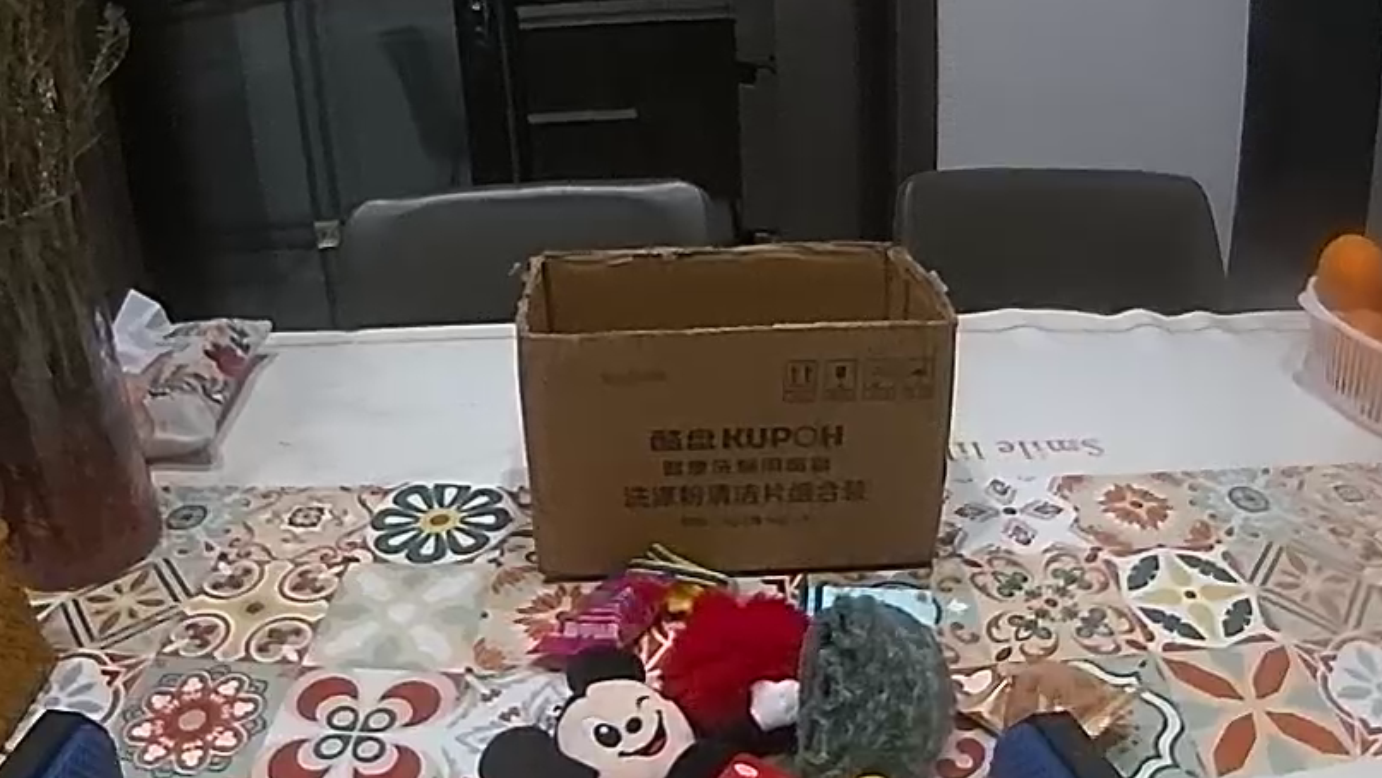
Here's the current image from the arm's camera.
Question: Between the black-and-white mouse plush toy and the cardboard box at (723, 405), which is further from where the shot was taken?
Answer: cardboard box

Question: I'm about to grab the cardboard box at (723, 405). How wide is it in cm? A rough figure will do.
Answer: 23

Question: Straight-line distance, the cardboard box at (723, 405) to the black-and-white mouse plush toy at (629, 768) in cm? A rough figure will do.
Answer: 21

